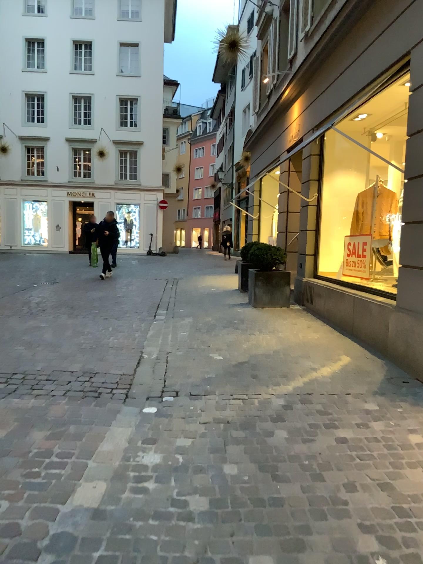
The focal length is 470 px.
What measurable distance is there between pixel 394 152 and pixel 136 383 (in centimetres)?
315

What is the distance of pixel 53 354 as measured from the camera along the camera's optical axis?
4.40m

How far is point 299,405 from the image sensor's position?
336 cm

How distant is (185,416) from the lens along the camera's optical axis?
3148mm

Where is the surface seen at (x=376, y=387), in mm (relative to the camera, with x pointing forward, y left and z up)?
(3727, -1319, -889)

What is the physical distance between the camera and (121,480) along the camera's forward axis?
2318mm

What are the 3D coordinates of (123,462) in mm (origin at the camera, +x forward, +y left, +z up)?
(2490, 463, -991)

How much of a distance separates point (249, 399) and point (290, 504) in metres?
1.36

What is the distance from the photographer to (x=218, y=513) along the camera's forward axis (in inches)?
81.6

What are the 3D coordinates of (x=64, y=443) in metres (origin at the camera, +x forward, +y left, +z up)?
(2.66, 0.83, -0.95)

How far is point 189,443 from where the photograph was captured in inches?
109

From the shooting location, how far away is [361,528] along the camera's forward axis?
1.97 metres

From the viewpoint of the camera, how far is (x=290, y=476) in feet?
7.84

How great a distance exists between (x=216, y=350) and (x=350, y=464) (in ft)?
7.88

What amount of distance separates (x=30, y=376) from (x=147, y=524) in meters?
2.15

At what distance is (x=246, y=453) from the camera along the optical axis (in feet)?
8.64
